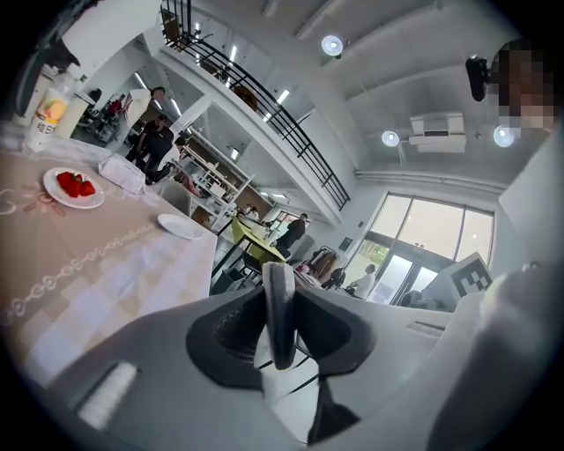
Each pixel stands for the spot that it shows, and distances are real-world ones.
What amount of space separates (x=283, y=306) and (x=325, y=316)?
0.03 meters

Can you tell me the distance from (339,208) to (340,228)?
836 millimetres

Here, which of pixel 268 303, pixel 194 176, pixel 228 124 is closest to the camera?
pixel 268 303

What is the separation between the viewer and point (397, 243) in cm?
297.0

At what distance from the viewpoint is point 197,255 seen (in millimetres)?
331

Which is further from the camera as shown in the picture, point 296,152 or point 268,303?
point 296,152

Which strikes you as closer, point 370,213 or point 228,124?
point 228,124

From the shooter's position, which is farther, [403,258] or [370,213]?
[370,213]

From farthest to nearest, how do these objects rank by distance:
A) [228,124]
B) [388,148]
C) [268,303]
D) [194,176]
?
[388,148] → [228,124] → [194,176] → [268,303]

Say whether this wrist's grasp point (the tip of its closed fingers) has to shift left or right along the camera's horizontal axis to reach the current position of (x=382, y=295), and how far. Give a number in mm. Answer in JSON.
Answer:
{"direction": "right", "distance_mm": 2470}

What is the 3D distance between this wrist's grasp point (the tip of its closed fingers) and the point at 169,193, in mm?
1046

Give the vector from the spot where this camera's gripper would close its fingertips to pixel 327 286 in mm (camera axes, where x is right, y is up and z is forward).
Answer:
(1203, -1637, 3116)

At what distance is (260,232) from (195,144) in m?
4.96

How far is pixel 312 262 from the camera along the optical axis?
12.404 ft

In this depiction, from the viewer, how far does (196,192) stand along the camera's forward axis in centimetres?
333.8

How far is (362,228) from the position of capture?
376.1cm

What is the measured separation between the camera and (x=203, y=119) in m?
3.08

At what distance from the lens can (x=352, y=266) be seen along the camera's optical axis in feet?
11.61

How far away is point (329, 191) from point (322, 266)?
8.024ft

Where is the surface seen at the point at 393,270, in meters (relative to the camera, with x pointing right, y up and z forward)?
(2.867, -1.229, 2.713)

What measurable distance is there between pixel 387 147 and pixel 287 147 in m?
3.63

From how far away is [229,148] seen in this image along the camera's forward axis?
434.2 cm

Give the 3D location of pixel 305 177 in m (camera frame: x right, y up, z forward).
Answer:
(0.658, 1.272, 3.554)

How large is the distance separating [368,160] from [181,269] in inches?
251.46

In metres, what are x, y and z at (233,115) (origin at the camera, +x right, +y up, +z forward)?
(-1.062, 2.398, 2.395)

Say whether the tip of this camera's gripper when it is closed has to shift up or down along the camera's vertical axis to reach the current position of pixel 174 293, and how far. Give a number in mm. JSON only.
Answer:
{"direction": "down", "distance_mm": 65}

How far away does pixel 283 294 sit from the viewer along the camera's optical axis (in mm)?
92
